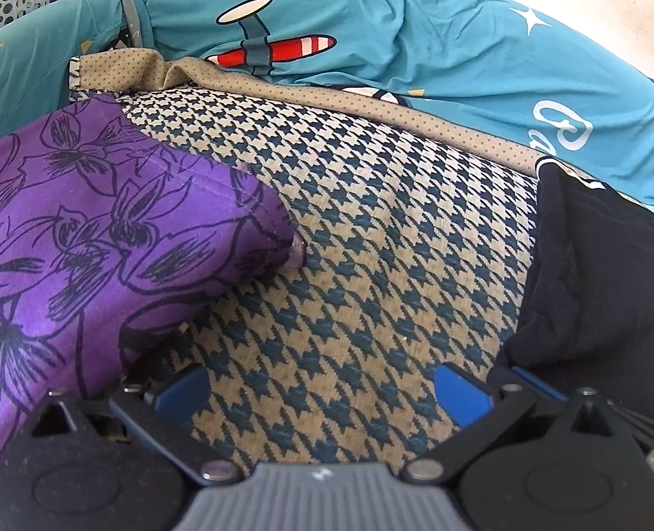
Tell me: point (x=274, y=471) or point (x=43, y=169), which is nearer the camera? Point (x=274, y=471)
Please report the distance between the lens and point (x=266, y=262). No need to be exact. Roughly 17 cm
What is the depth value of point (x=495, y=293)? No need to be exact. Roughly 23 cm
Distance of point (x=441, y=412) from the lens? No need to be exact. Roughly 18 cm
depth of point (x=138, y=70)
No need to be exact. Roughly 35 cm
